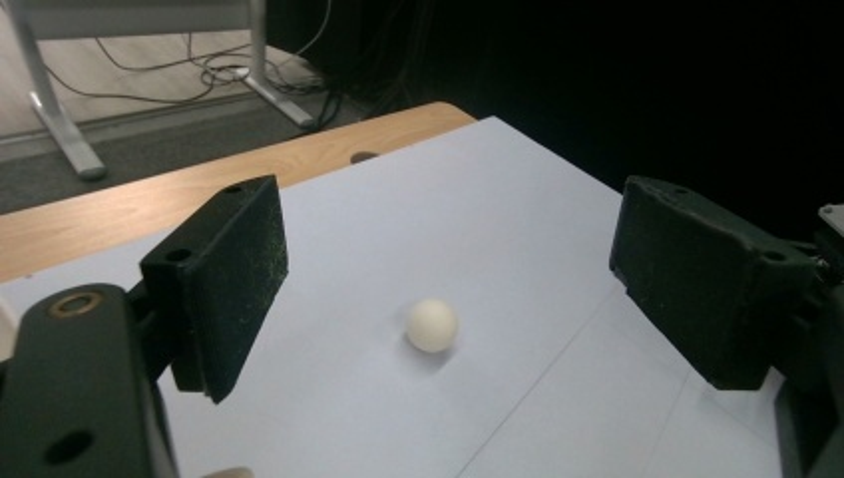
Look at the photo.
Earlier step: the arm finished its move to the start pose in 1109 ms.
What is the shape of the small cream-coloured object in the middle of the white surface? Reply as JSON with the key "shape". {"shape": "sphere"}
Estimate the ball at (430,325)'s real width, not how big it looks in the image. approximately 3.9cm
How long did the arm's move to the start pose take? The move to the start pose took 1109 ms.
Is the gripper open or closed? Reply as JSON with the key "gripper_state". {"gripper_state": "open"}
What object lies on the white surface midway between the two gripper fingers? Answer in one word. Ball
